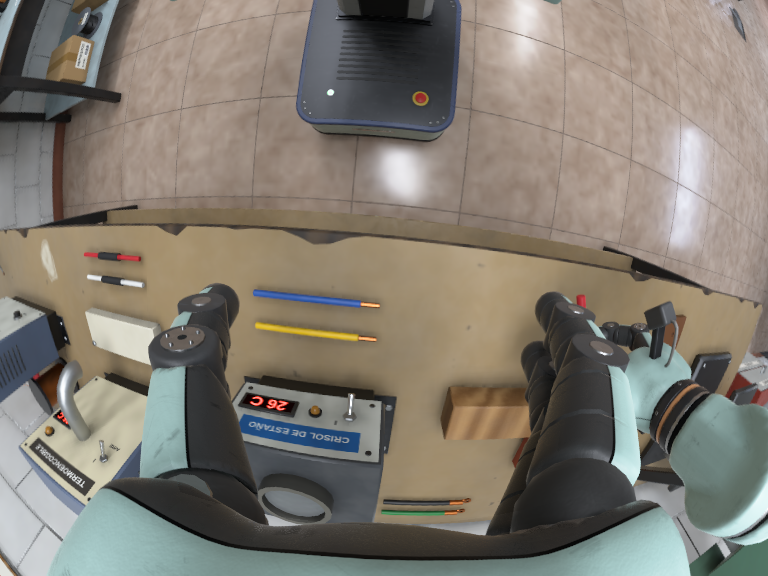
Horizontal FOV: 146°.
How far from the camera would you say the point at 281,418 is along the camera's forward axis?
343 millimetres

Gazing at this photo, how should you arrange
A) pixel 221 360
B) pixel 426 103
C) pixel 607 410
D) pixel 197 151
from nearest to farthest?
pixel 607 410
pixel 221 360
pixel 426 103
pixel 197 151

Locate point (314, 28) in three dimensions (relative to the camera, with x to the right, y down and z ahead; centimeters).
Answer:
(-22.0, -82.0, 68.7)

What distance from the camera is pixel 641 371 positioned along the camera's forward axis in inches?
7.16

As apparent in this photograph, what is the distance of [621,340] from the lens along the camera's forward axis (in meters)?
0.28

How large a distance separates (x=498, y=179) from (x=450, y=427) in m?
0.99

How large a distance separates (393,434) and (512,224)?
3.200 feet

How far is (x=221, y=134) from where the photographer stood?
3.383 feet

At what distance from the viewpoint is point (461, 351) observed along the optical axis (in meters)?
0.42

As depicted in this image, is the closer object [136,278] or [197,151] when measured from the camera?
[136,278]

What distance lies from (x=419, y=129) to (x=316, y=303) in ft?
2.17

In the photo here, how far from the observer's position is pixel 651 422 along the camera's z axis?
15.5cm

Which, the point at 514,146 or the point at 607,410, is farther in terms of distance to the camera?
the point at 514,146

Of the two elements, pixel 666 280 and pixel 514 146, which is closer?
pixel 666 280

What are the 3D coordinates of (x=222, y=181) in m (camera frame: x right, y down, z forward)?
(-0.684, -0.451, 1.098)

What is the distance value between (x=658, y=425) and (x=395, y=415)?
38.1 centimetres

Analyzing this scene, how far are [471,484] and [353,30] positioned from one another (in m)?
1.25

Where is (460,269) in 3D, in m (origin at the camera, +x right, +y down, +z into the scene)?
(0.098, -0.024, 0.379)

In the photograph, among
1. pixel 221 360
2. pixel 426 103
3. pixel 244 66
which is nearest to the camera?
pixel 221 360

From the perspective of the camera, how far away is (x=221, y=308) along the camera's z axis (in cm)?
12.1

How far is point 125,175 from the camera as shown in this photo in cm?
107.0

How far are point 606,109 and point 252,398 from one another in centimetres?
163.1

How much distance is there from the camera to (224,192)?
3.653ft
